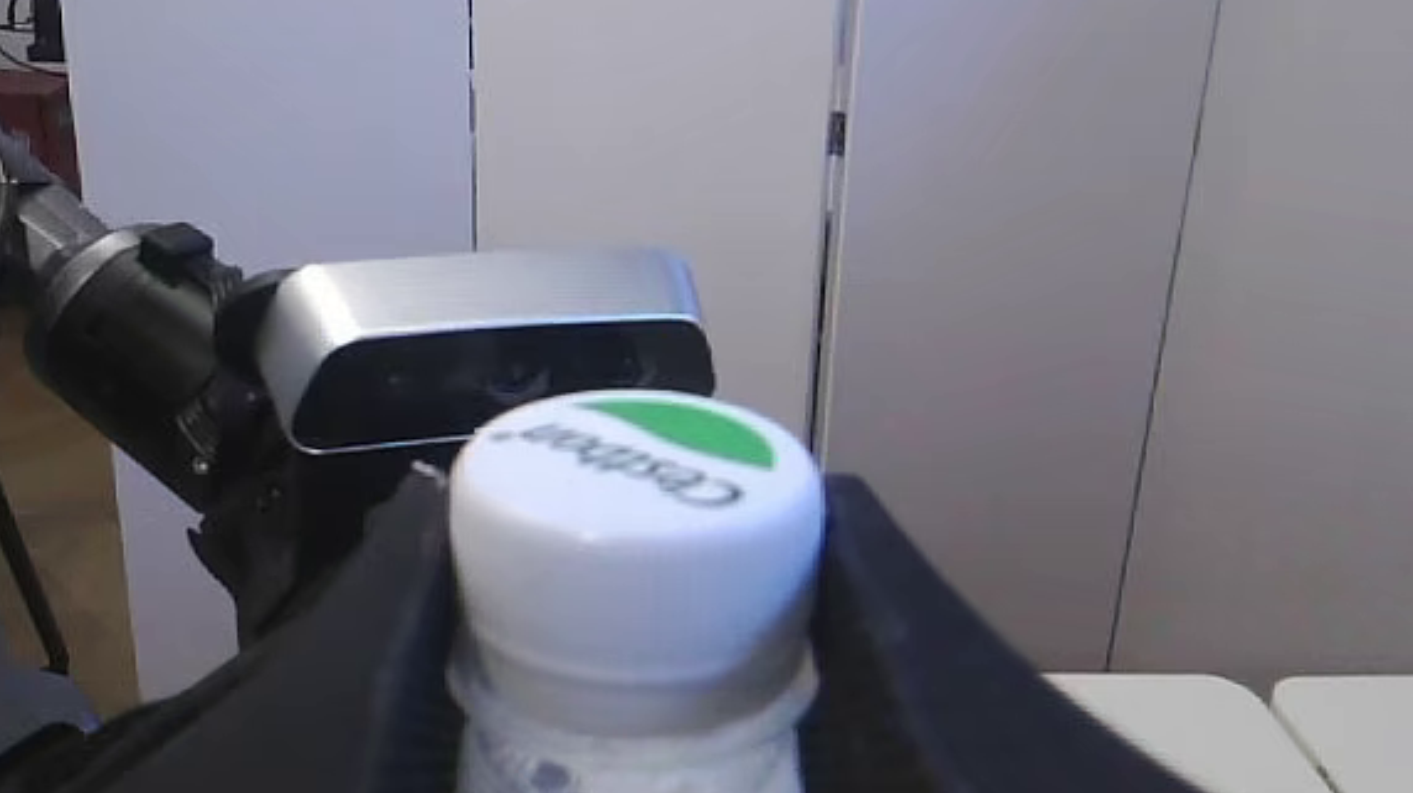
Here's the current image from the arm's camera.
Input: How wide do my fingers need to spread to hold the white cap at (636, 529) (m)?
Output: 0.029 metres.
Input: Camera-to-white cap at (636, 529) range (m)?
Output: 0.094 metres.
